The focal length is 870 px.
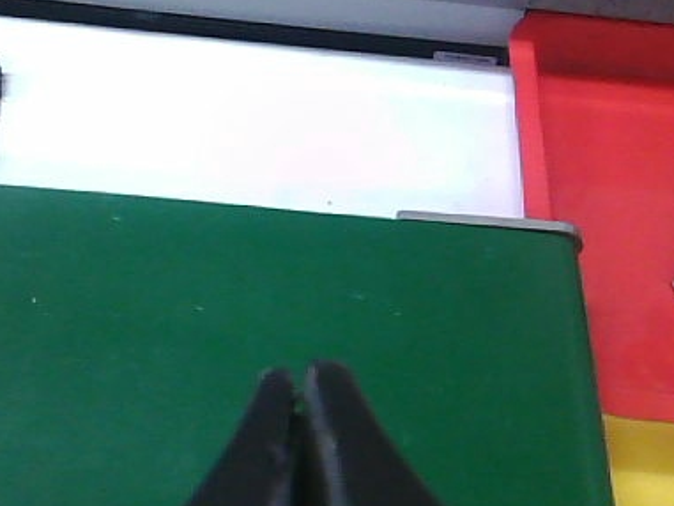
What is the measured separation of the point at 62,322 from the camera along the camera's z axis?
13.01 inches

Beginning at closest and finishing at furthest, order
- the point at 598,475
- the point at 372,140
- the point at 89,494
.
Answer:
the point at 89,494, the point at 598,475, the point at 372,140

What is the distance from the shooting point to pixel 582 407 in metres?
0.332

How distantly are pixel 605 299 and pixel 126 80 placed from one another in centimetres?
28.7

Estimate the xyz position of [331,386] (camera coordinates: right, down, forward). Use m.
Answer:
(-0.001, 0.016, 0.106)

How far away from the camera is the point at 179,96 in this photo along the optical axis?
49.2 centimetres

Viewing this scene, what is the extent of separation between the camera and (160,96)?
490mm

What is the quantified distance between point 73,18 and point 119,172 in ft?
0.417

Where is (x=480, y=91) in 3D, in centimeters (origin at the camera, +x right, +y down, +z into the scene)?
(8.4, -9.6, 51.4)

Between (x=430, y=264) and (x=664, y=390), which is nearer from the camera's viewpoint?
(x=430, y=264)

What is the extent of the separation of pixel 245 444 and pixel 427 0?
0.442 metres

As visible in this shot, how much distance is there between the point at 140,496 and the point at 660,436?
0.706 feet

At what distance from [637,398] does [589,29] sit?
0.712 feet

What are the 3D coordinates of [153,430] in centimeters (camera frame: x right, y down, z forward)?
(-6.5, 6.3, 31.1)

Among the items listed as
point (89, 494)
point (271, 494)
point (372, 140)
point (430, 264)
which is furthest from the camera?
point (372, 140)

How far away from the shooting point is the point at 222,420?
31.5 centimetres

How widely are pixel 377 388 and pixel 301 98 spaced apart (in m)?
0.224

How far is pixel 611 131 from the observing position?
50.2cm

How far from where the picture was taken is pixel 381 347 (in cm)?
33.7

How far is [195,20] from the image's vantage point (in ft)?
1.716

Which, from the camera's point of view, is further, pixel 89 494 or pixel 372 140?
pixel 372 140

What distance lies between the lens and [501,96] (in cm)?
51.2

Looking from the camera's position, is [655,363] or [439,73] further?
[439,73]
